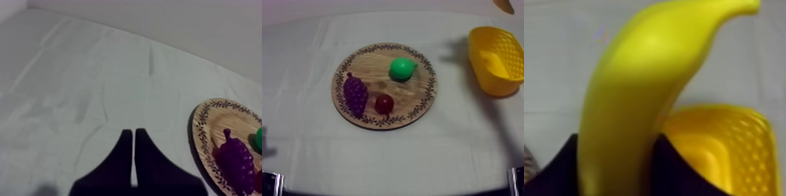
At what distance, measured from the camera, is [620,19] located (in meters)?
0.472

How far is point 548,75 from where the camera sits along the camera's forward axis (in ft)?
1.443

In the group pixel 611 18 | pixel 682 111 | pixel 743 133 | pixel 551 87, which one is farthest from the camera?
pixel 611 18

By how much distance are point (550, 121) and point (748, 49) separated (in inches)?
13.11

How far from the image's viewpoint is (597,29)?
0.465 meters

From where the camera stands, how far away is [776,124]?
43.0 centimetres

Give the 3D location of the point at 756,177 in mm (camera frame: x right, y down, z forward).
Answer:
(132, 102, 353)

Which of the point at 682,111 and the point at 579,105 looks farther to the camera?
the point at 579,105

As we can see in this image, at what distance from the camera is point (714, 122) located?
0.364m

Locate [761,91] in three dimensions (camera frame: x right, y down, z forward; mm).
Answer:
(169, -9, 444)

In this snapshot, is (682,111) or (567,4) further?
(567,4)

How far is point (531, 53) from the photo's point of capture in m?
0.449

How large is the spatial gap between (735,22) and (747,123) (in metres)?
0.212

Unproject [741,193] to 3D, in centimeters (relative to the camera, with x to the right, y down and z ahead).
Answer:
(12.2, 13.2, 38.1)

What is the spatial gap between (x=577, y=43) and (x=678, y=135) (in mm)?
218

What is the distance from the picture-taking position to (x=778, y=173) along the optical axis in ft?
1.002

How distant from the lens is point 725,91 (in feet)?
1.451

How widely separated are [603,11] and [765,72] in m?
0.288

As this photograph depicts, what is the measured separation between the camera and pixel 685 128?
37.9 centimetres

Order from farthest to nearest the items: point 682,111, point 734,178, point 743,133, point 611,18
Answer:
point 611,18
point 734,178
point 743,133
point 682,111

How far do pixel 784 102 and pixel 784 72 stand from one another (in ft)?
0.172

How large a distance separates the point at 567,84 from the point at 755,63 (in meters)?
0.301
